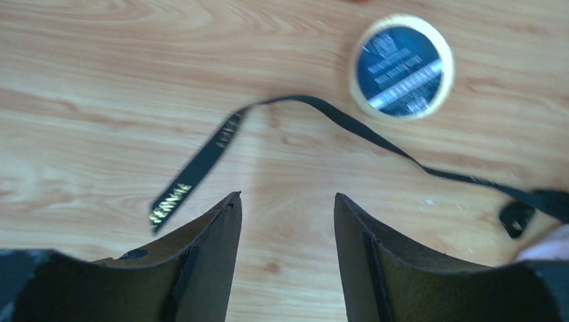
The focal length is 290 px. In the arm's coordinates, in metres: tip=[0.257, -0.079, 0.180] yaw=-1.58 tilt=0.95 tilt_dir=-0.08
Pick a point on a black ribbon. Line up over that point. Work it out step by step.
Black ribbon: at (548, 200)
Spot straight below the gripper: (272, 187)
Gap right in the image ≈ 0.344 m
Gap up in the image ≈ -0.014 m
Image right, in the arm's axes = (cos(yaw), sin(yaw)) = (cos(-1.58), sin(-1.58)) = (-0.009, -1.000)
Image up, in the arm's axes = (-sin(yaw), cos(yaw)) = (1.000, -0.009)
Move = gap right * image right + gap up * image up = 0.344 * (-0.009, -1.000) + (-0.014) * (1.000, -0.009) = (-0.017, -0.344) m
Target = tip + move = (0.257, -0.079) + (-0.017, -0.344) = (0.240, -0.423) m
Distance to move = sqrt((-0.017)^2 + (-0.344)^2) = 0.344 m
Lined up before the move (within 0.02 m)? 0.344 >= 0.02, so no
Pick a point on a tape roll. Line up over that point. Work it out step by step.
Tape roll: at (402, 60)
Spot straight below the gripper: (272, 187)
Gap right in the image ≈ 0.129 m
Gap up in the image ≈ 0.132 m
Image right, in the arm's axes = (cos(yaw), sin(yaw)) = (cos(-1.58), sin(-1.58)) = (-0.009, -1.000)
Image up, in the arm's axes = (-sin(yaw), cos(yaw)) = (1.000, -0.009)
Move = gap right * image right + gap up * image up = 0.129 * (-0.009, -1.000) + 0.132 * (1.000, -0.009) = (0.131, -0.130) m
Target = tip + move = (0.257, -0.079) + (0.131, -0.130) = (0.388, -0.209) m
Distance to move = sqrt(0.131^2 + (-0.130)^2) = 0.185 m
Lined up before the move (within 0.02 m)? 0.185 >= 0.02, so no
